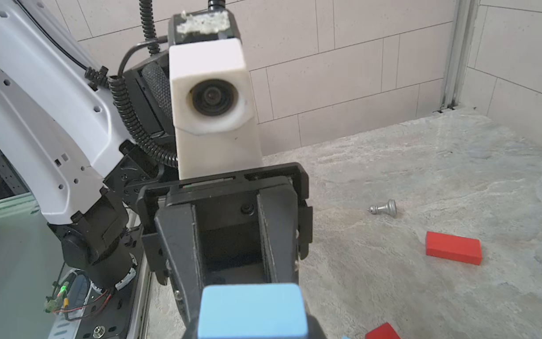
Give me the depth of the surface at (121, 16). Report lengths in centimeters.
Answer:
56.2
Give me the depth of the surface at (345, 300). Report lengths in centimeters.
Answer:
40.0
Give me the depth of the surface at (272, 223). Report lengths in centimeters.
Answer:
14.6
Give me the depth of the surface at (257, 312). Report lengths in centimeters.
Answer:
7.8
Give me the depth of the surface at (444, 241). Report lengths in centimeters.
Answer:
43.3
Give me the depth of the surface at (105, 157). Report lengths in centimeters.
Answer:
25.8
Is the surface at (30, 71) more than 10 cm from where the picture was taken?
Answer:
Yes
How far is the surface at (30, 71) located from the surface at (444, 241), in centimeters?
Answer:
51.3
